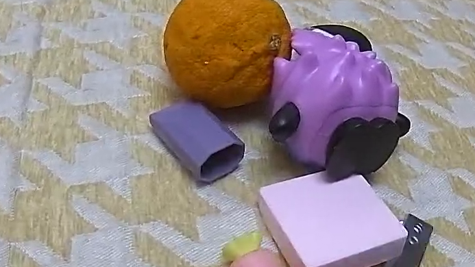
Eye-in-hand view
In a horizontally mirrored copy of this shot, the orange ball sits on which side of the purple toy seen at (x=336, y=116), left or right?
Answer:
right
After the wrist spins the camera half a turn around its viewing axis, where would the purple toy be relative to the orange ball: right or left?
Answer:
left
